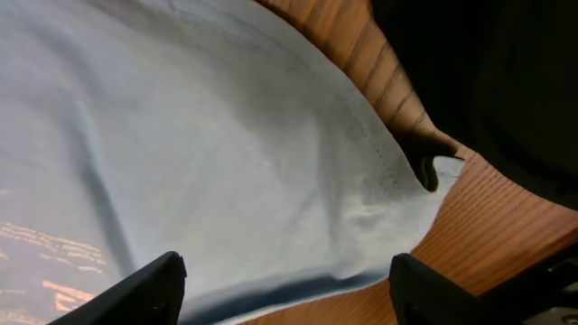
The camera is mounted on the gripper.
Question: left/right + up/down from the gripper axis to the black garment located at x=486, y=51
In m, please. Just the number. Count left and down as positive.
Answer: -0.069, -0.064

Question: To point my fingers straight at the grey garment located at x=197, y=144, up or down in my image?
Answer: up

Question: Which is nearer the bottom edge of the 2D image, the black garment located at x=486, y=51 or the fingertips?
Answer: the fingertips

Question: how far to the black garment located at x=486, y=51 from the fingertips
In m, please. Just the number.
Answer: 0.100

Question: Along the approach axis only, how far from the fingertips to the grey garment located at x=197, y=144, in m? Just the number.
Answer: 0.076

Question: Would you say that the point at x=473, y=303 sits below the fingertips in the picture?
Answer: yes

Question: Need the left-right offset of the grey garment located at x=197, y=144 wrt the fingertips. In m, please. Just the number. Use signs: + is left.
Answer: 0.049

